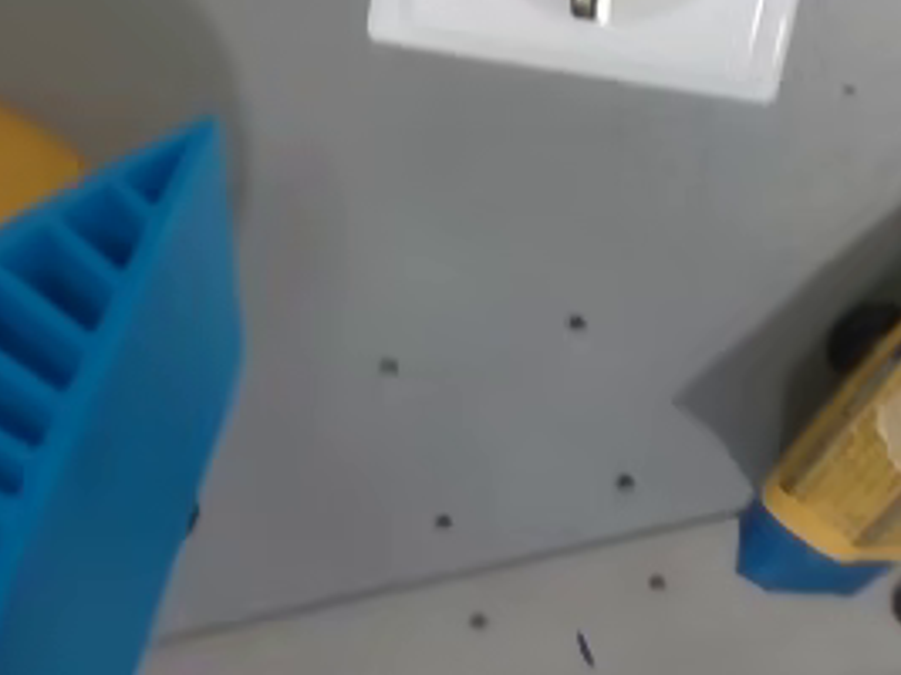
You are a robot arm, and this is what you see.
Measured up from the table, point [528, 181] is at 0cm.
